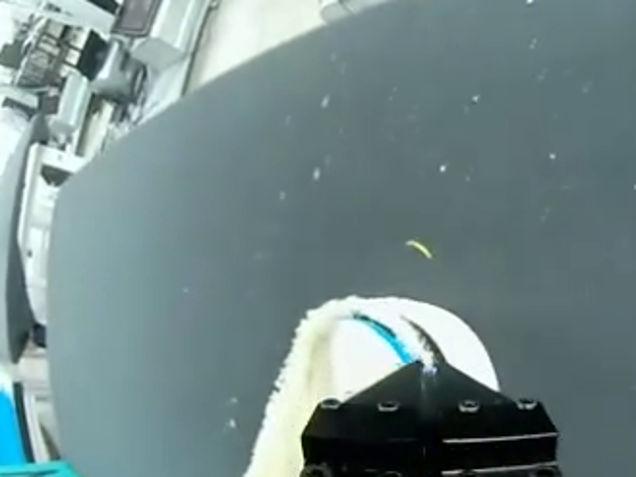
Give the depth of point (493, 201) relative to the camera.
15.8 centimetres
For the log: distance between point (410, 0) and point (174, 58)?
182.0 centimetres
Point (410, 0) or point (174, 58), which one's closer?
point (410, 0)
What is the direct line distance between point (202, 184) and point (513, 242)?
21.4 centimetres
